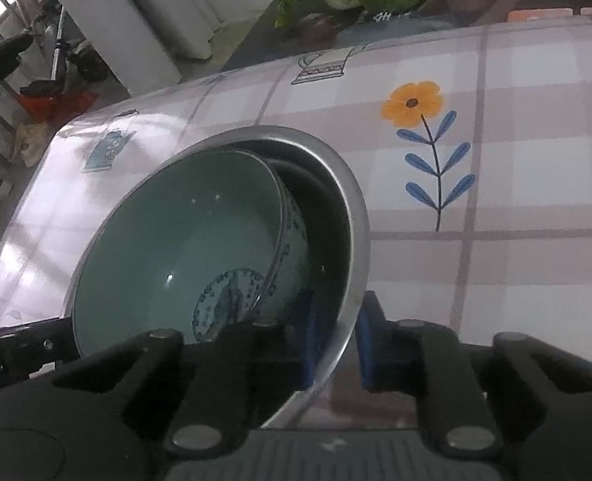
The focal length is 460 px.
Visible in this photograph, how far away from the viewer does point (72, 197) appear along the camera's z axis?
395 millimetres

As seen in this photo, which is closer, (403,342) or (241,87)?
(403,342)

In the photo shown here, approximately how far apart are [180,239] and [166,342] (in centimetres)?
12.3

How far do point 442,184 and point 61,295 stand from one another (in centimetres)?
27.9

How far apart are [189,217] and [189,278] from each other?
0.03 metres

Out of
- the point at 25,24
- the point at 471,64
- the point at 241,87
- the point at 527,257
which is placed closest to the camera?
the point at 527,257

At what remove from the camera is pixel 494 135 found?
0.21 meters

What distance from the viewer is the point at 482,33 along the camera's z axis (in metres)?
0.26

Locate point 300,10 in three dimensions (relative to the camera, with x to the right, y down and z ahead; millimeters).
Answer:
(2, -239, 445)

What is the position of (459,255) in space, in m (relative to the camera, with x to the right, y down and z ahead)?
(0.069, 0.007, 0.190)

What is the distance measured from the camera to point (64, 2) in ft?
4.14

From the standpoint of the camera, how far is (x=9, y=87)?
202.0 cm

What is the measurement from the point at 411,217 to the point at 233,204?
0.269 feet

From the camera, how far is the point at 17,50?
1628 mm

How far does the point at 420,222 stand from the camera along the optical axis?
0.21 metres

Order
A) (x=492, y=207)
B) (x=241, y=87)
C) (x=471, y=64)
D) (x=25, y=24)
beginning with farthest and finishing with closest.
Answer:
(x=25, y=24)
(x=241, y=87)
(x=471, y=64)
(x=492, y=207)

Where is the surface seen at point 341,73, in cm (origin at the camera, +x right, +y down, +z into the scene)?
(3.0, -11.2, 29.7)

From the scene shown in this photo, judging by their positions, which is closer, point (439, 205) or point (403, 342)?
point (403, 342)

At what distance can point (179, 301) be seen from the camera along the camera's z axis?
8.13 inches

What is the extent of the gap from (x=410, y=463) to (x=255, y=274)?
144 mm

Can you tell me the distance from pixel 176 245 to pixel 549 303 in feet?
0.53

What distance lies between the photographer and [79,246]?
0.34 metres

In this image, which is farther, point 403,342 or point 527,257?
point 527,257
